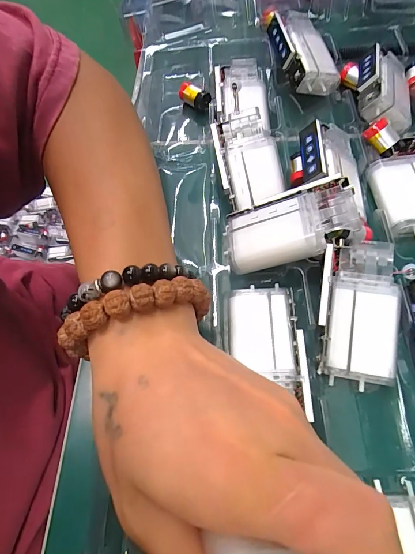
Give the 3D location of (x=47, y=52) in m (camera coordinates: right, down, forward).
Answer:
(-0.098, -0.137, 0.197)

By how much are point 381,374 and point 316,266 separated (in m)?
0.069

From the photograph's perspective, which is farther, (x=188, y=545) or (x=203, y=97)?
(x=203, y=97)

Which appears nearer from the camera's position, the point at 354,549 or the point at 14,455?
the point at 354,549

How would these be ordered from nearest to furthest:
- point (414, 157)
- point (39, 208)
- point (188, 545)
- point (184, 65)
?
point (188, 545) → point (414, 157) → point (184, 65) → point (39, 208)

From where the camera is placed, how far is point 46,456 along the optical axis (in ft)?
1.053

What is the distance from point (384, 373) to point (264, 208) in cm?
11.5

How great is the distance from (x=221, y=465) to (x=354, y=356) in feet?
0.381

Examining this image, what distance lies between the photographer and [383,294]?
192 millimetres

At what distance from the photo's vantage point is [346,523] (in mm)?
93

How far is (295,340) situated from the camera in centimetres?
19.7

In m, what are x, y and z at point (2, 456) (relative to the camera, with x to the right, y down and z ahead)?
(-0.169, 0.147, 0.279)

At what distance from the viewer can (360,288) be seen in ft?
0.635

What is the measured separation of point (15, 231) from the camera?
0.937 m

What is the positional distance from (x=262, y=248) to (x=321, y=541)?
0.142 m

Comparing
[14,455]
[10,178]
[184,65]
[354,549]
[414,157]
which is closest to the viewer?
[354,549]

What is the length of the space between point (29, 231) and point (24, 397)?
77.7 cm

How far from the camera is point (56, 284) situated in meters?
0.389

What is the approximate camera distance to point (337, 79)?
280 mm

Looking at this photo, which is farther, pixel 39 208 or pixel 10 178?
pixel 39 208

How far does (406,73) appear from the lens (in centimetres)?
28.5

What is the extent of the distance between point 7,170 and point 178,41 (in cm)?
19.9

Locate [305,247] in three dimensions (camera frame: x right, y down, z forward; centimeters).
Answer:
(5.7, -1.7, 19.7)
